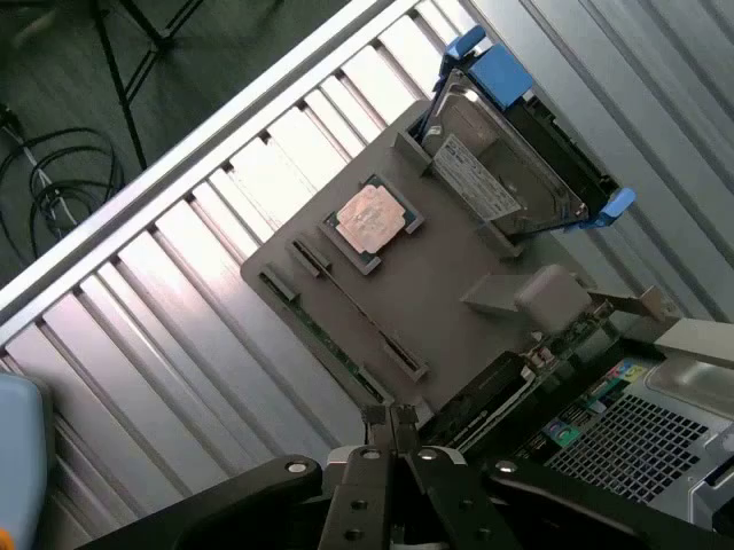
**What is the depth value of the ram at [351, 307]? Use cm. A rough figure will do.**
36 centimetres

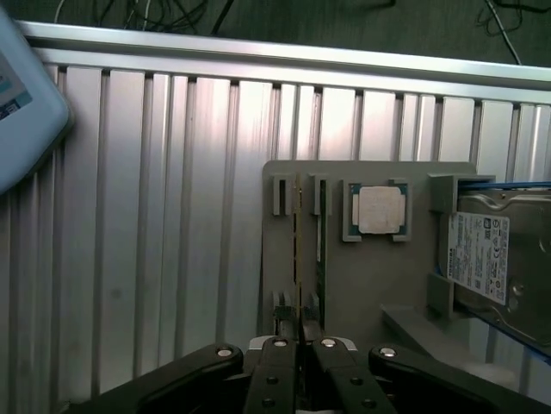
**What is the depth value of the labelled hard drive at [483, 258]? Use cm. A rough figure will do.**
26 centimetres

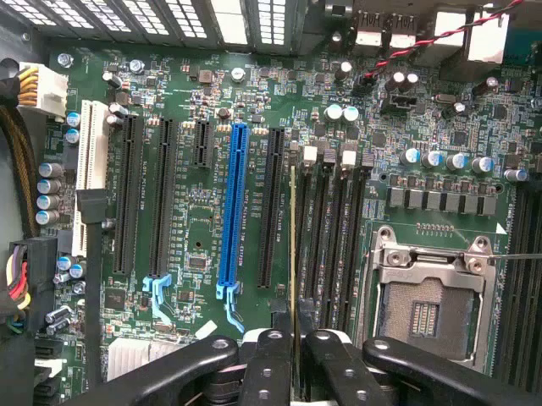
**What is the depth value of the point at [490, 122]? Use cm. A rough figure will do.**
19 centimetres

